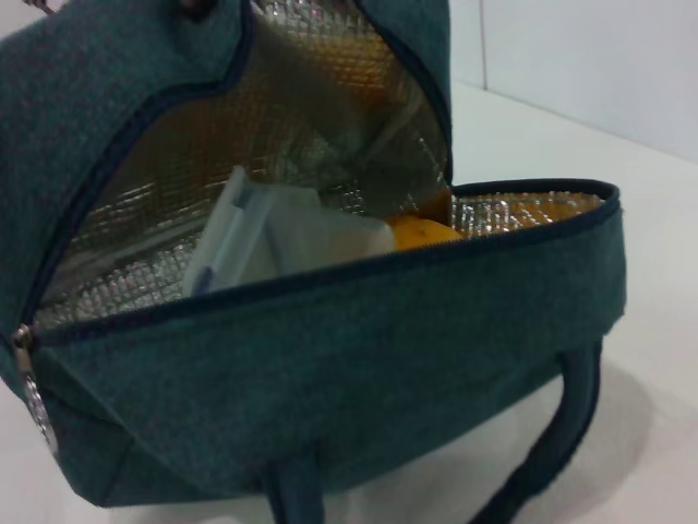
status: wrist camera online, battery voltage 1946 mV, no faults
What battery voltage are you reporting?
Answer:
1946 mV
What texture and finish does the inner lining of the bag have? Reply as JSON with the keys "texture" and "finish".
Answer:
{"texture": "quilted grid", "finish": "shiny metallic"}
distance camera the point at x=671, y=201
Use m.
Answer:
Its depth is about 0.484 m.
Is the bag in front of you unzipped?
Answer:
Yes, it's open.
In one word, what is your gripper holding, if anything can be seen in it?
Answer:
Nothing
